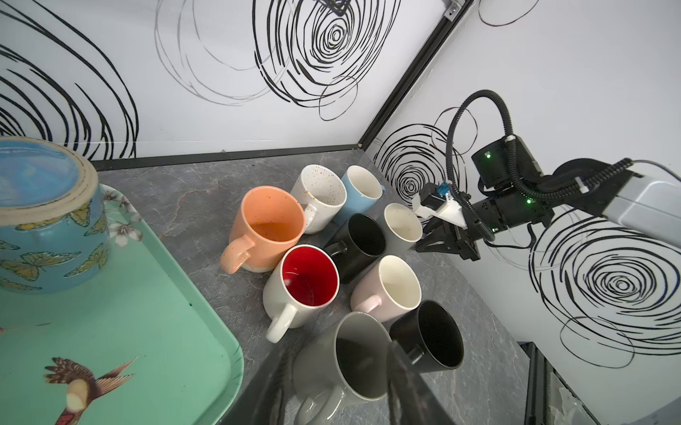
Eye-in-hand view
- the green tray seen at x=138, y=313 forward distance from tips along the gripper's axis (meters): 0.128
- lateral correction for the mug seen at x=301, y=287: left
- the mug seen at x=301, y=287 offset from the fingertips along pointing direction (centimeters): 22.6
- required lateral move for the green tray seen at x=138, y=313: left
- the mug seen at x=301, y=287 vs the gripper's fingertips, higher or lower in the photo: higher
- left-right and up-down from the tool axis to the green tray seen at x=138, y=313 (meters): left 0.215 and down 0.117
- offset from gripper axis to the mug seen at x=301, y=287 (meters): left 0.053 and down 0.172
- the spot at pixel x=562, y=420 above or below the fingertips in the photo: below
